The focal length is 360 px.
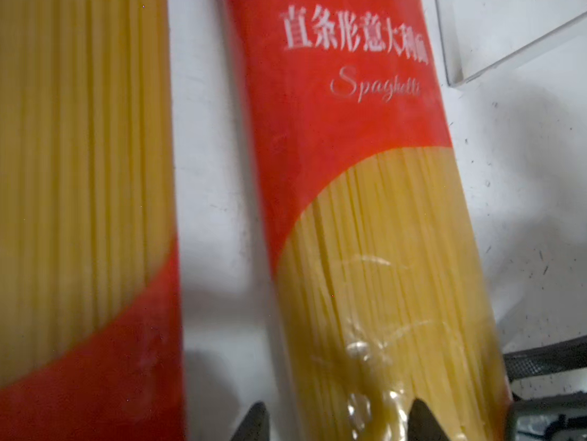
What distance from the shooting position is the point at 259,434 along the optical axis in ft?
0.276

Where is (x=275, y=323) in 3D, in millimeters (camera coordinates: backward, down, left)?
(-117, 30, 5)

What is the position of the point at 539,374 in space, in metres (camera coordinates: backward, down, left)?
(-0.149, 0.064, -0.110)

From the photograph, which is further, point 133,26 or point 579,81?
point 579,81

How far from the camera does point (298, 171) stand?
3.93 inches

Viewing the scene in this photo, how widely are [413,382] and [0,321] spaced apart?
0.311 feet

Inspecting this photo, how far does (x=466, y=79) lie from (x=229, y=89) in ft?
0.395

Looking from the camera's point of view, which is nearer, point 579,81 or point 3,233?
point 3,233

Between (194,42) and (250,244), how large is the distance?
0.205 ft

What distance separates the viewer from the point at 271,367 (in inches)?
4.50

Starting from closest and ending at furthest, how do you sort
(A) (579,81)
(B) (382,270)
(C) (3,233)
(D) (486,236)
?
1. (C) (3,233)
2. (B) (382,270)
3. (D) (486,236)
4. (A) (579,81)

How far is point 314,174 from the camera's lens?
10.0cm

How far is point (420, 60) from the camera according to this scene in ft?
0.404

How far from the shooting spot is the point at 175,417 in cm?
8.4

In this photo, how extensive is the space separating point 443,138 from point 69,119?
0.368ft

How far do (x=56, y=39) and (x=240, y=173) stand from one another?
5.4cm

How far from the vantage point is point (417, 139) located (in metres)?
0.116

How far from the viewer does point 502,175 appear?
189mm

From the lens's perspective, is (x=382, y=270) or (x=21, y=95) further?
(x=382, y=270)

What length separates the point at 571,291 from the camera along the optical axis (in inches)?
8.20

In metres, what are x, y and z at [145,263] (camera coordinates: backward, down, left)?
(-0.084, 0.009, 0.032)

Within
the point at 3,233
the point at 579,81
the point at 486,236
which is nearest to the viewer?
the point at 3,233

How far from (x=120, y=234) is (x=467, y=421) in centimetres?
11.0
